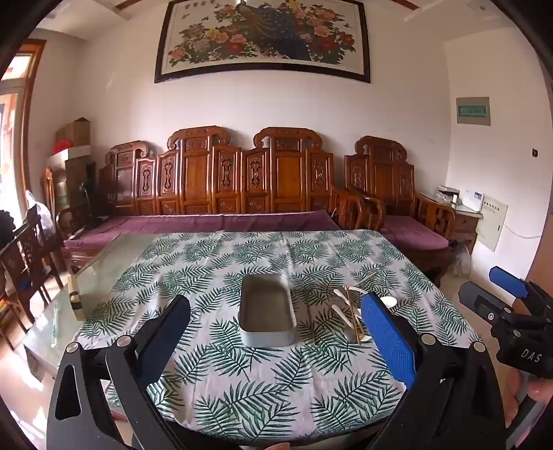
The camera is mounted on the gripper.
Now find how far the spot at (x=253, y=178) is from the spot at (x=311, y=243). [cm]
~87.3 centimetres
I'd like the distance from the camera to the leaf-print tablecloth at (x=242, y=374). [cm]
~34.8 centimetres
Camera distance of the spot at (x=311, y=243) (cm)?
~87.4 centimetres
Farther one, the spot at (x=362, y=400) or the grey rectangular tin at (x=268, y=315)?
the grey rectangular tin at (x=268, y=315)
